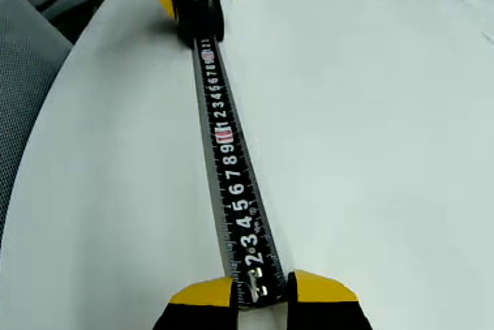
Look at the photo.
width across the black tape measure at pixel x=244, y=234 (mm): 24
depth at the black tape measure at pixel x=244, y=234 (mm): 130
